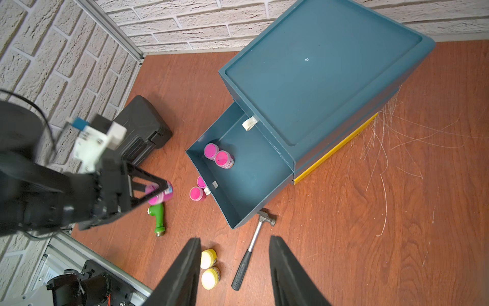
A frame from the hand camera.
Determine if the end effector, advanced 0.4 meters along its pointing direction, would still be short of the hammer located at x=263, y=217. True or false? False
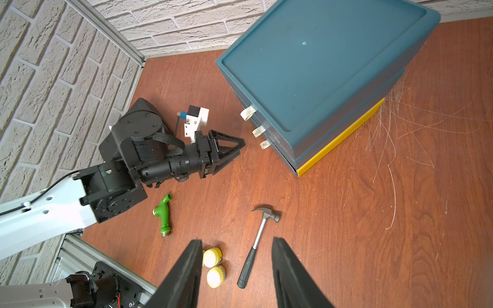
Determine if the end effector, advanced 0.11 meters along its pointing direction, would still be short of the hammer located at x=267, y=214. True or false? True
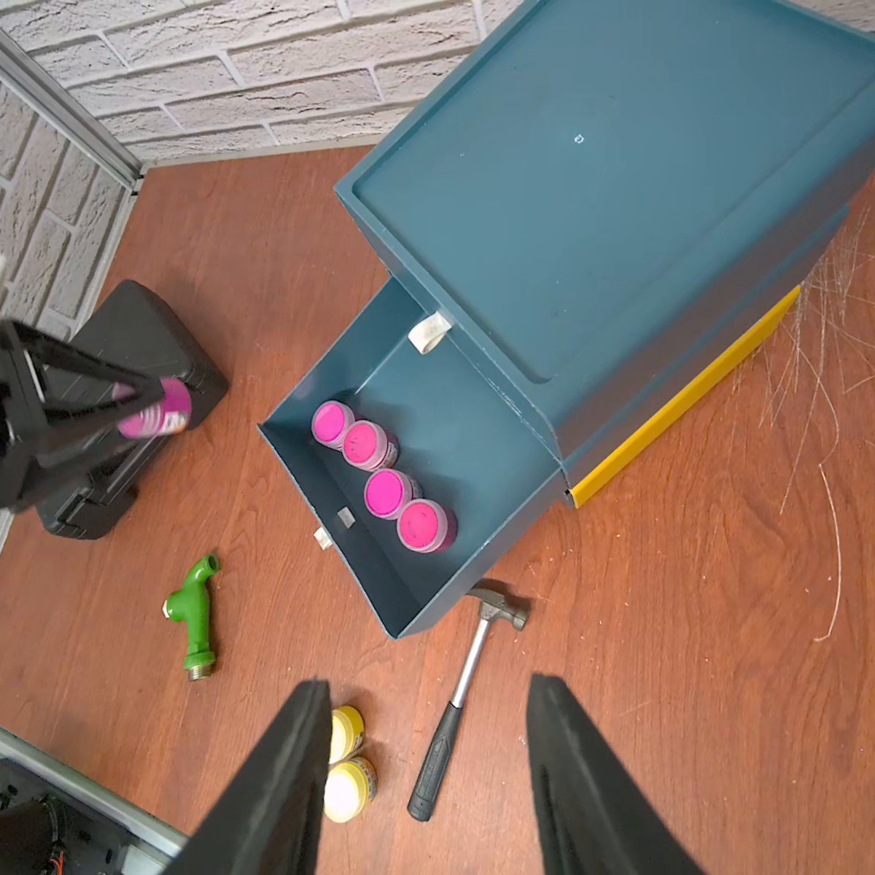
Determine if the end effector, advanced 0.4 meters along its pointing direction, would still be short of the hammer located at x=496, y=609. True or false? False
